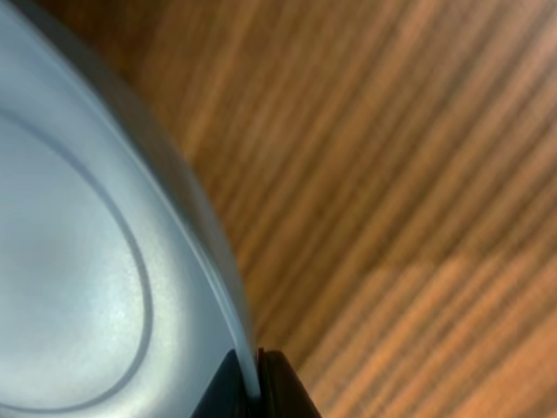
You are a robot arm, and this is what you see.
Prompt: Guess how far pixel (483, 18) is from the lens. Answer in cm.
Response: 9.0 cm.

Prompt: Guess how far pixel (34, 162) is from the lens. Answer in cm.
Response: 10.2 cm.

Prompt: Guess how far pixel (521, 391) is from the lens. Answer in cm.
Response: 12.1 cm.

